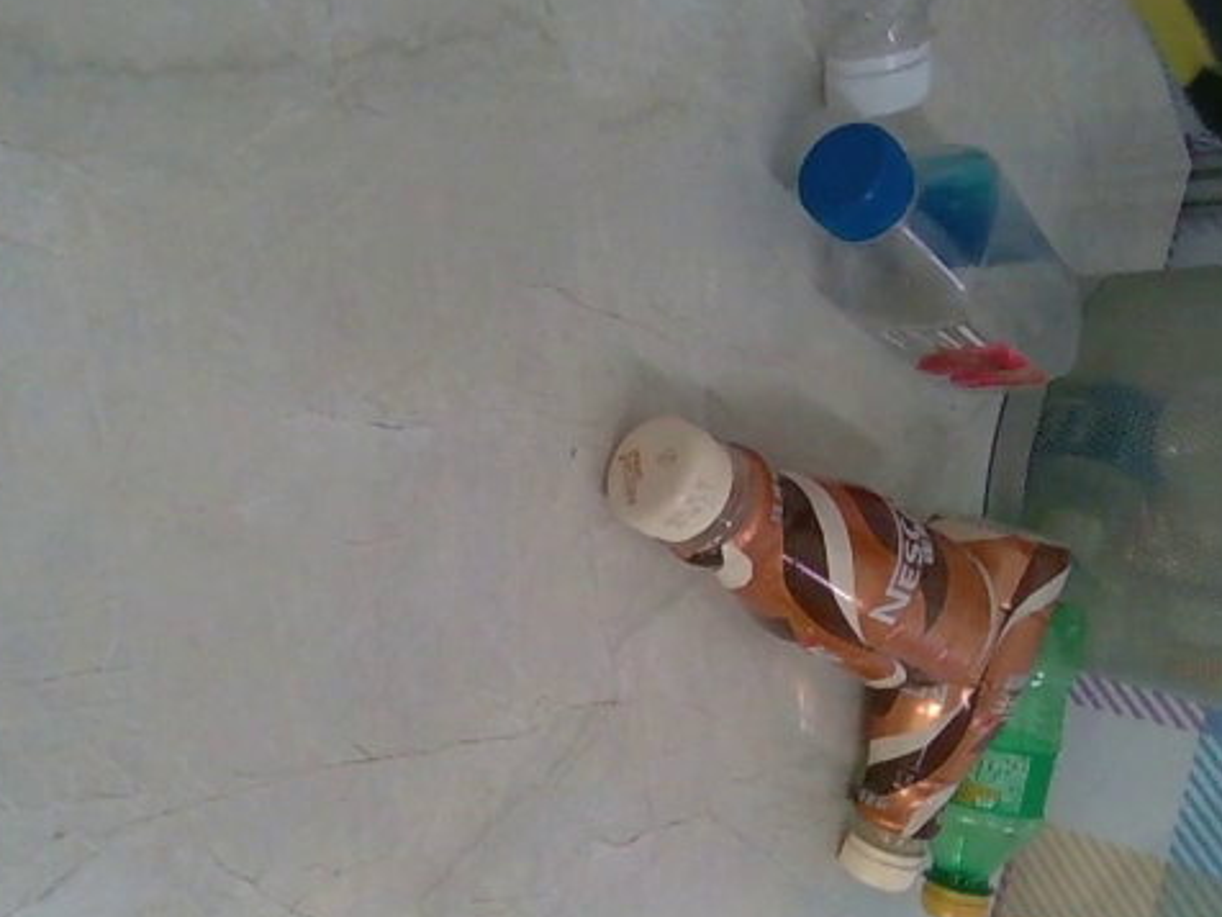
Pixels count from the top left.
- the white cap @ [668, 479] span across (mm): 34
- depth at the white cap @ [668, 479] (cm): 27
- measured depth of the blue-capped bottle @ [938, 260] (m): 0.32
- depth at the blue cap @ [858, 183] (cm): 30
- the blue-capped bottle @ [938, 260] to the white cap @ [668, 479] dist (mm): 129
